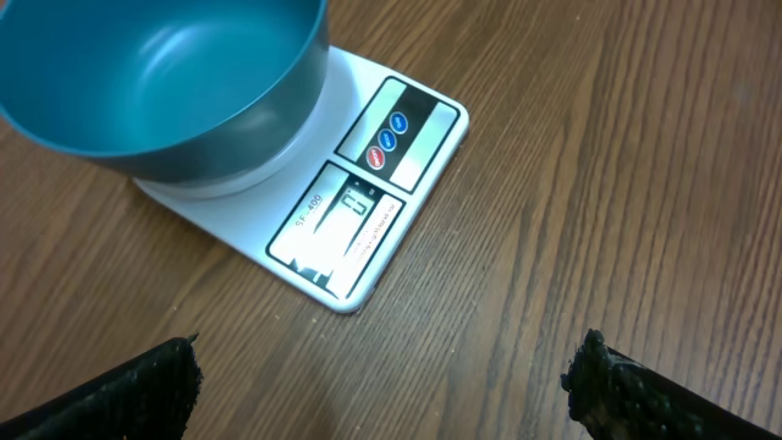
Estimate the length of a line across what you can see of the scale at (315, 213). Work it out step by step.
Real size ≈ 15.0 cm
Opposite edges: (243, 253), (364, 59)
Size in the image = √((364 − 243)² + (253 − 59)²) = 229 px
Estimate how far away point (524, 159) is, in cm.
25.7
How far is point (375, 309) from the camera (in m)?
0.23
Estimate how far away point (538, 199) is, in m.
0.25
